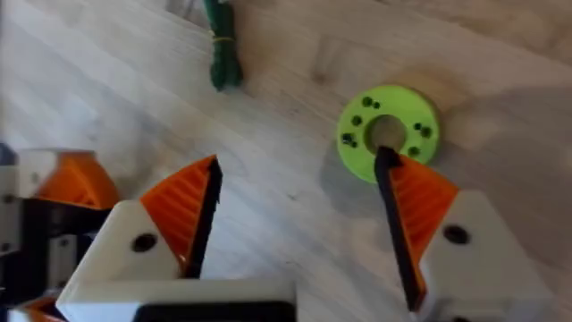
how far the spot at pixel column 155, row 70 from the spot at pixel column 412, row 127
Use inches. 14in
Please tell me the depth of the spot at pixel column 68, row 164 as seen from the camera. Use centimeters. 26cm
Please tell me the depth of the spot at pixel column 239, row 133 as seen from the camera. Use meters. 0.40m
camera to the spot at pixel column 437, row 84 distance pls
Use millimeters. 299mm
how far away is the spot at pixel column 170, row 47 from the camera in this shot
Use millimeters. 453mm
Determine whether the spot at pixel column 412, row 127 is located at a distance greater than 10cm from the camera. yep
